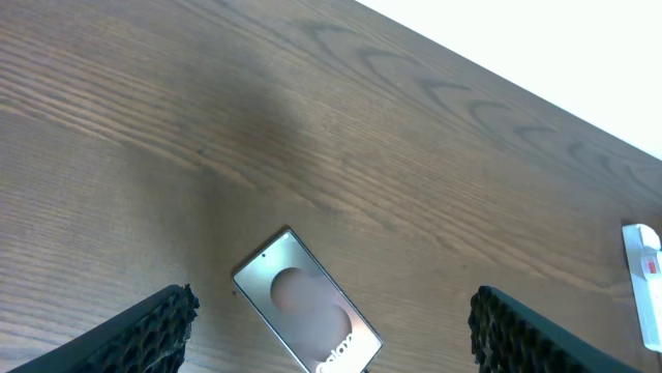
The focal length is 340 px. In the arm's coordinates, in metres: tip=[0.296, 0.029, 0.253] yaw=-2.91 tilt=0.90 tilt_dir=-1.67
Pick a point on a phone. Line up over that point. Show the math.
Phone: at (306, 310)
Going straight down, the gripper lands at: (226, 315)
Gap right in the image: about 0.079 m
Gap up in the image: about 0.006 m
Image right, in the arm's axes = (cos(yaw), sin(yaw)) = (cos(-2.91), sin(-2.91)) = (-0.973, -0.230)
Image up, in the arm's axes = (-sin(yaw), cos(yaw)) = (0.230, -0.973)
Move = gap right * image right + gap up * image up = 0.079 * (-0.973, -0.230) + 0.006 * (0.230, -0.973) = (-0.075, -0.024) m
Target = tip + move = (0.296, 0.029) + (-0.075, -0.024) = (0.221, 0.005) m
Length of the move = sqrt((-0.075)^2 + (-0.024)^2) = 0.079 m
Lined up to begin with (within 0.02 m)? 0.079 >= 0.02, so no
